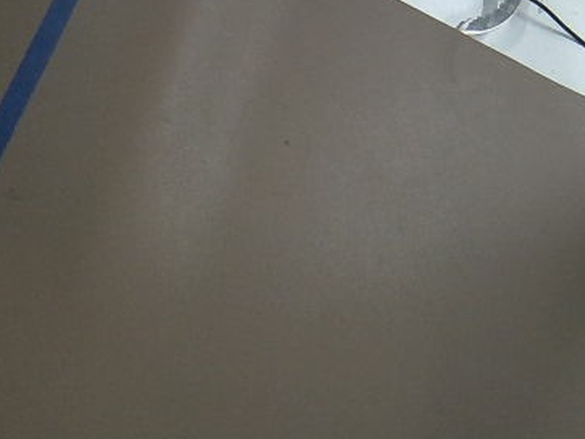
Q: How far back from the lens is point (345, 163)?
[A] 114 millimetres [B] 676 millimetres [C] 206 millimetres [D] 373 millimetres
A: D
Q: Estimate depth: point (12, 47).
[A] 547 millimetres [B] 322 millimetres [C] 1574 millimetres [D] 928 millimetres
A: B
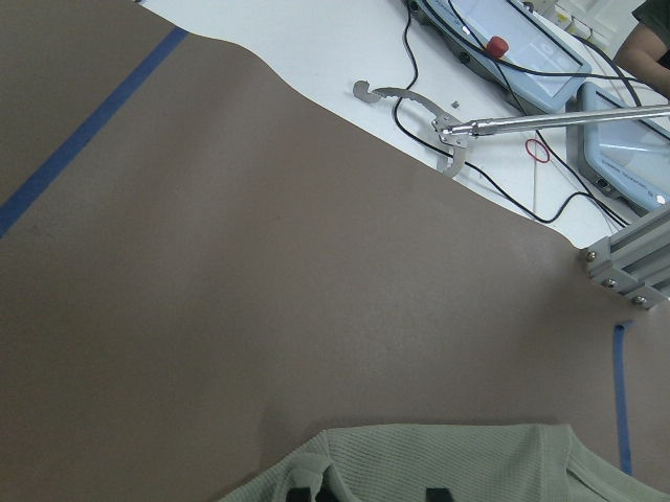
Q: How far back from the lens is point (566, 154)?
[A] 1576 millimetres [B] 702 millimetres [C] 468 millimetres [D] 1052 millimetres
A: B
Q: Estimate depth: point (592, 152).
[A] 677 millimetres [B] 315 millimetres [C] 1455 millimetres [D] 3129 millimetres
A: A
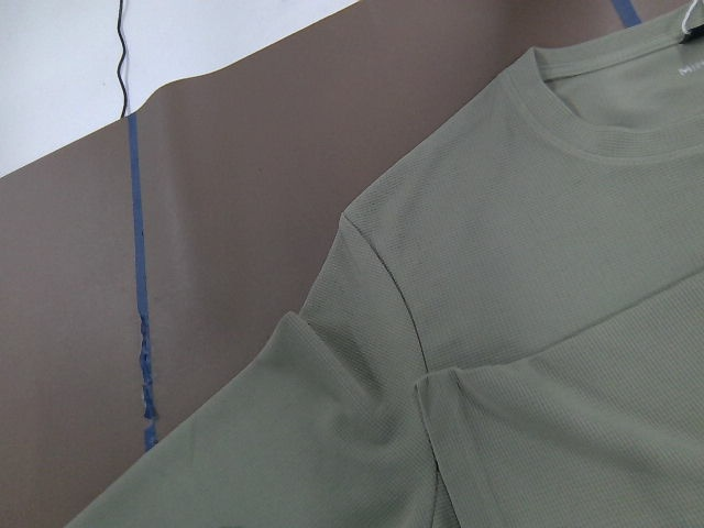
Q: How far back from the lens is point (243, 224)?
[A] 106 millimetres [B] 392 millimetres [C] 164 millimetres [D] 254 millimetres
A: B
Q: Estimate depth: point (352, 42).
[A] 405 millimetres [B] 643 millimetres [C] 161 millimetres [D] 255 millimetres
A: A
